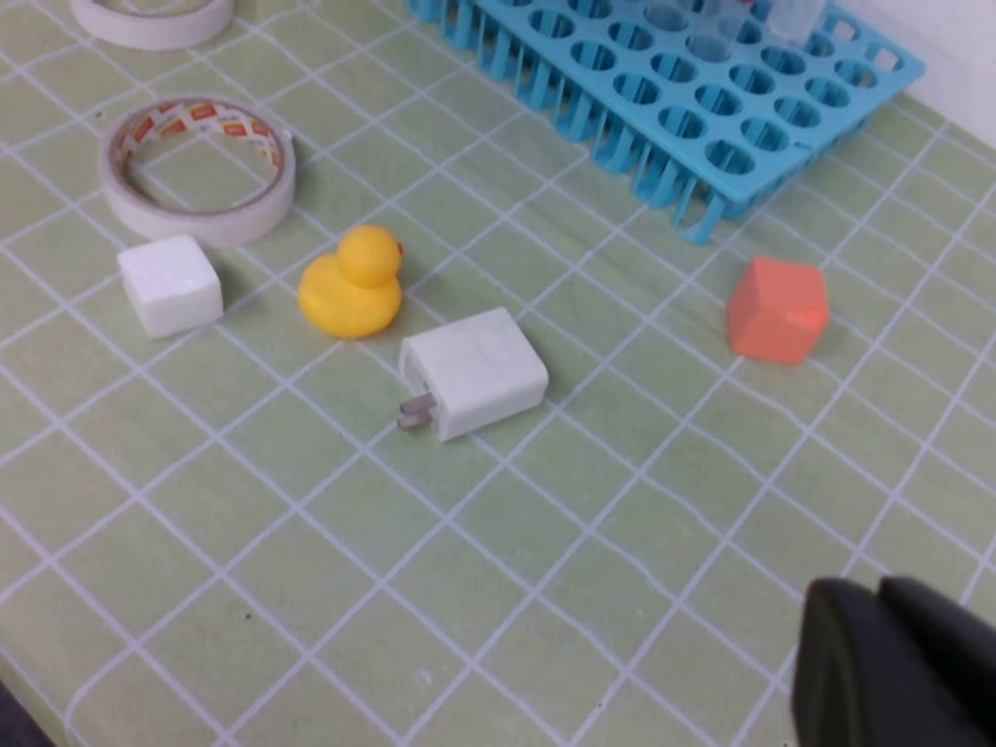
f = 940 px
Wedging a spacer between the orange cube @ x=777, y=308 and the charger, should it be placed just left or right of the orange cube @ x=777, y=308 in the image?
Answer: Left.
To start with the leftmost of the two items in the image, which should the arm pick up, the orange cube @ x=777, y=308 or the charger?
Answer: The charger.
